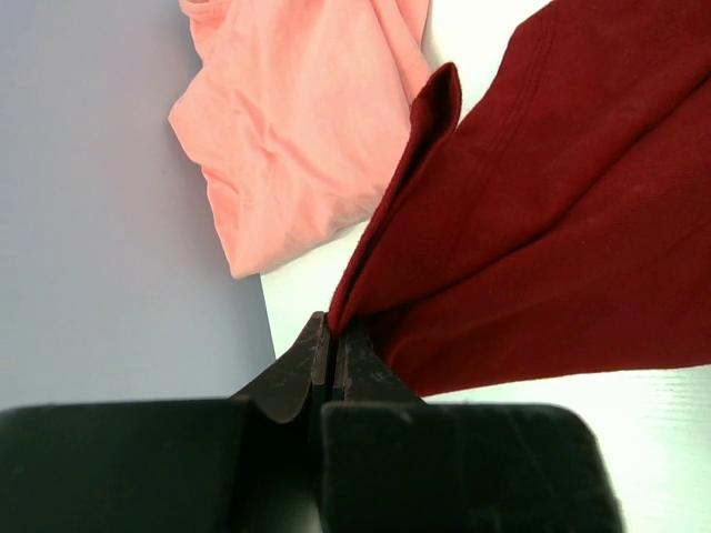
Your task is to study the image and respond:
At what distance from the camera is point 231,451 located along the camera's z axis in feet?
0.119

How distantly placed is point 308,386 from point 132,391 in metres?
0.345

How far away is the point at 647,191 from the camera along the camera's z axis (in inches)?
6.69

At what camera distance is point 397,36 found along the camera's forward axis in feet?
0.862

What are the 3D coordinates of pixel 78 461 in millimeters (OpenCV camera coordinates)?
(-20, 13, 31)

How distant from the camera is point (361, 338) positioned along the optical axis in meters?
0.115

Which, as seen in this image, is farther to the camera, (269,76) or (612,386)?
(269,76)

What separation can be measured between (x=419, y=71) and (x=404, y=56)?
13mm

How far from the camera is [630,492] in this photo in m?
0.228

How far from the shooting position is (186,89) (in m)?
0.428

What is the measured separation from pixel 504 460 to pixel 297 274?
0.367 m

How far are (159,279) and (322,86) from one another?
0.227 metres

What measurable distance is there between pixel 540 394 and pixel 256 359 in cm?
29.1

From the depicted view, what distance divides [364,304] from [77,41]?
386mm

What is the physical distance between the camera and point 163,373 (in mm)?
386

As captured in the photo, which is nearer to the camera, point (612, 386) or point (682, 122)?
point (682, 122)

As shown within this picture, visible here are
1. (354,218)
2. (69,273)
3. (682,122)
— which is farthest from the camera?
(69,273)

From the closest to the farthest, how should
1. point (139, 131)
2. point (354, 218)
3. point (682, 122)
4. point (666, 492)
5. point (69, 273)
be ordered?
point (682, 122) → point (666, 492) → point (354, 218) → point (69, 273) → point (139, 131)

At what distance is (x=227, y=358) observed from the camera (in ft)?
1.410

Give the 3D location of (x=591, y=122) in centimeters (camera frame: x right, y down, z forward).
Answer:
(9.9, -6.4, 18.2)

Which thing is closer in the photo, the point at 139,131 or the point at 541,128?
the point at 541,128

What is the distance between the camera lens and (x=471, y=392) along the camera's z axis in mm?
285

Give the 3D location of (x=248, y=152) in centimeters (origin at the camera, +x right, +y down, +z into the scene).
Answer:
(-9.2, -10.1, 36.3)
